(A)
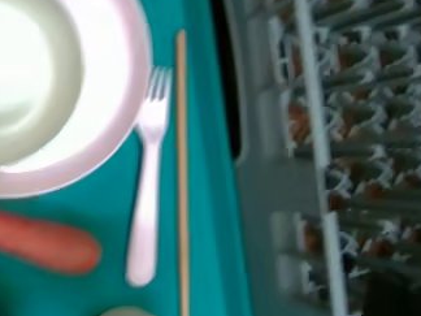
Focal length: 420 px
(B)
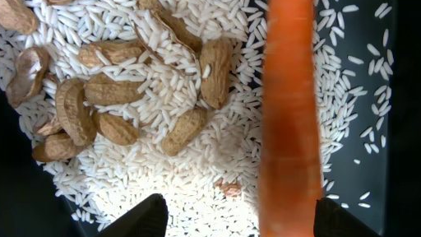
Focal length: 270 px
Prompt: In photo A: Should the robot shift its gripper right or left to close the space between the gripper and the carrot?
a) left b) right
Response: a

